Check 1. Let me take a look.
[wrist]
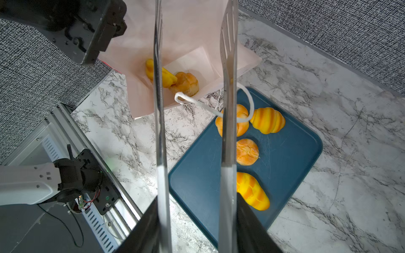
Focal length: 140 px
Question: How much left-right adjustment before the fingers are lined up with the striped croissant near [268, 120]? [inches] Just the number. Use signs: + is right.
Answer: 7.2

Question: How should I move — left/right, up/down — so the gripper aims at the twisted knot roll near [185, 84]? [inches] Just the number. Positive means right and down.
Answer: -1.2, -0.4

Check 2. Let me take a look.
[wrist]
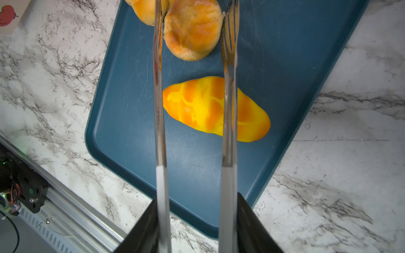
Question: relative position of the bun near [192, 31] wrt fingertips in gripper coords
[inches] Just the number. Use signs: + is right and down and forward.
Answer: -0.3, -4.0, 4.3

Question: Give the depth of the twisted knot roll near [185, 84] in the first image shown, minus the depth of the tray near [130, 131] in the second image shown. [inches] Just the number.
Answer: 5.2

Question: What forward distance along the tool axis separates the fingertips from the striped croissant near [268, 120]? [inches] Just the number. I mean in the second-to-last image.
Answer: 10.9

